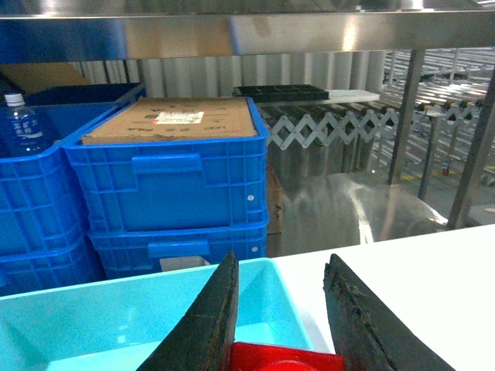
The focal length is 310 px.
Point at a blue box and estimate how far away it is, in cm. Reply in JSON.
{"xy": [205, 183], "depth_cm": 50.2}
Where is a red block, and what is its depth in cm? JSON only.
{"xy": [248, 357], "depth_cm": 7.7}
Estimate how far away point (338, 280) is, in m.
0.085
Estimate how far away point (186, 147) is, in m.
0.474
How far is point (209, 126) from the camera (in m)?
0.599
